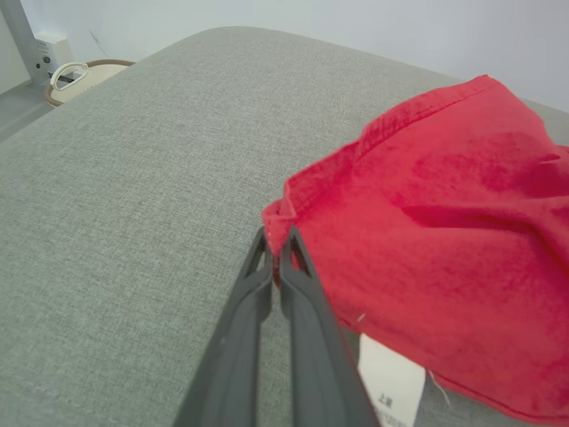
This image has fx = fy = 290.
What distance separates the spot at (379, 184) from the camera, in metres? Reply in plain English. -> The spot at (379, 184) lies at roughly 0.175 m from the camera.
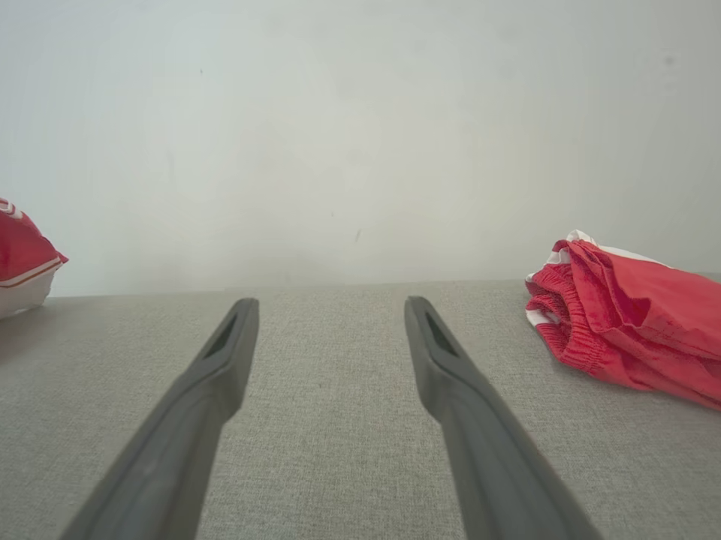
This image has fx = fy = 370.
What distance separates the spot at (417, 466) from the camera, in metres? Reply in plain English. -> The spot at (417, 466) lies at roughly 0.193 m from the camera.
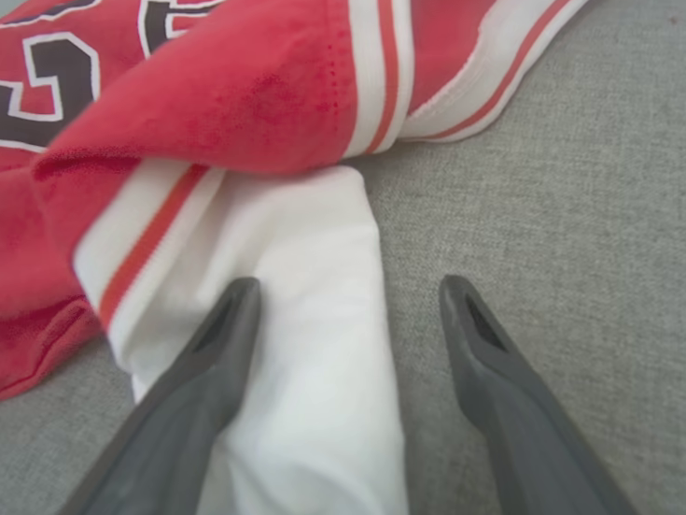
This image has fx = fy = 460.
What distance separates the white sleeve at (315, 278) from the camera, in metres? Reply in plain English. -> The white sleeve at (315, 278) lies at roughly 0.101 m from the camera.
